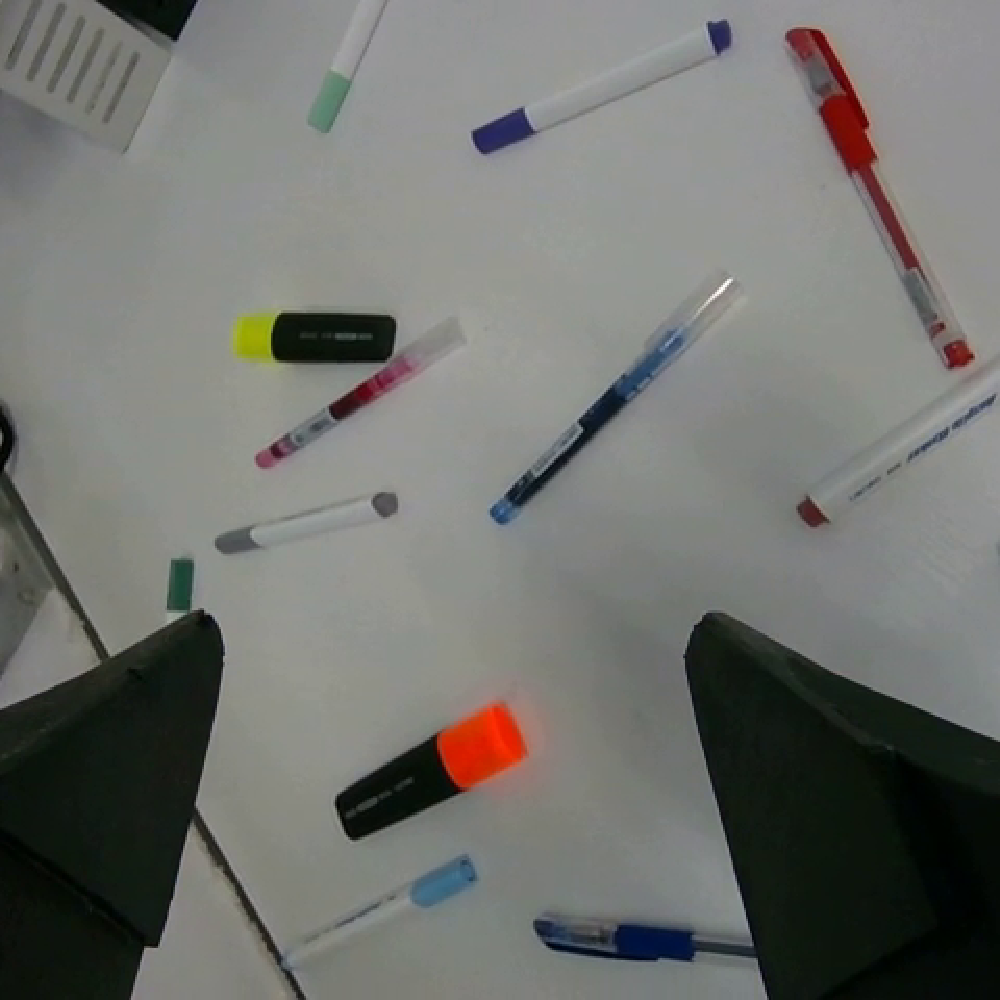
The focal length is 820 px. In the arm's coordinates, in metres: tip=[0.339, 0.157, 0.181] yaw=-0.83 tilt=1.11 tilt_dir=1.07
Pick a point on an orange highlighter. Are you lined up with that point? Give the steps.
Orange highlighter: pixel (469, 751)
Going straight down, the gripper lands at: (739, 632)
Offset right in the picture ~ -0.114 m
Offset up in the picture ~ -0.049 m
Picture right, in the arm's axes = (cos(yaw), sin(yaw)) = (cos(-0.83), sin(-0.83)) = (0.675, -0.738)
Picture up, in the arm's axes = (-sin(yaw), cos(yaw)) = (0.738, 0.675)
Move = offset right * picture right + offset up * picture up = -0.114 * (0.675, -0.738) + (-0.049) * (0.738, 0.675) = (-0.113, 0.051) m
Goal = tip + move = (0.339, 0.157) + (-0.113, 0.051) = (0.226, 0.208) m
Distance to move = sqrt((-0.113)**2 + 0.051**2) = 0.124 m
Lined up (within 0.02 m)? 0.124 >= 0.02, so no
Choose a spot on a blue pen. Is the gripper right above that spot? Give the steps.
Blue pen: pixel (719, 292)
Going straight down, the gripper lands at: (739, 632)
Offset right in the picture ~ 0.001 m
Offset up in the picture ~ 0.133 m
Picture right, in the arm's axes = (cos(yaw), sin(yaw)) = (cos(-0.83), sin(-0.83)) = (0.675, -0.738)
Picture up, in the arm's axes = (-sin(yaw), cos(yaw)) = (0.738, 0.675)
Move = offset right * picture right + offset up * picture up = 0.001 * (0.675, -0.738) + 0.133 * (0.738, 0.675) = (0.099, 0.089) m
Goal = tip + move = (0.339, 0.157) + (0.099, 0.089) = (0.438, 0.246) m
Distance to move = sqrt(0.099**2 + 0.089**2) = 0.133 m
Lined up (within 0.02 m)? 0.133 >= 0.02, so no
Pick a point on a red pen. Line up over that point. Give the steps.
Red pen: pixel (832, 92)
Going straight down, the gripper lands at: (739, 632)
Offset right in the picture ~ 0.049 m
Offset up in the picture ~ 0.200 m
Picture right, in the arm's axes = (cos(yaw), sin(yaw)) = (cos(-0.83), sin(-0.83)) = (0.675, -0.738)
Picture up, in the arm's axes = (-sin(yaw), cos(yaw)) = (0.738, 0.675)
Move = offset right * picture right + offset up * picture up = 0.049 * (0.675, -0.738) + 0.200 * (0.738, 0.675) = (0.181, 0.099) m
Goal = tip + move = (0.339, 0.157) + (0.181, 0.099) = (0.520, 0.256) m
Distance to move = sqrt(0.181**2 + 0.099**2) = 0.206 m
Lined up before the move (within 0.02 m)? 0.206 >= 0.02, so no
